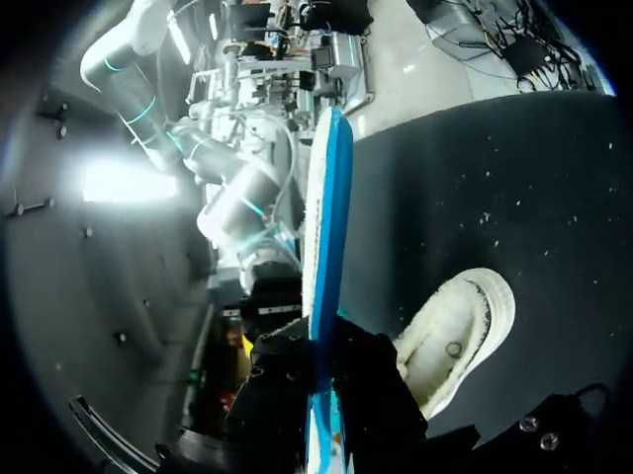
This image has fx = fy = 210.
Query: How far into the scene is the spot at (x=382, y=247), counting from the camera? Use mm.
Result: 321 mm
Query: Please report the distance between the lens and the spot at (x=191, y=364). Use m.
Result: 2.67 m
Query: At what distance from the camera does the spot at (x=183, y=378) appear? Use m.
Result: 2.27 m
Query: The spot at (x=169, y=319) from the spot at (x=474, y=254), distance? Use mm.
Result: 4455 mm
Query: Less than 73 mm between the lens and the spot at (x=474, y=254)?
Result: nope
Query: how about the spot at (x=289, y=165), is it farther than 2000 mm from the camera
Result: nope
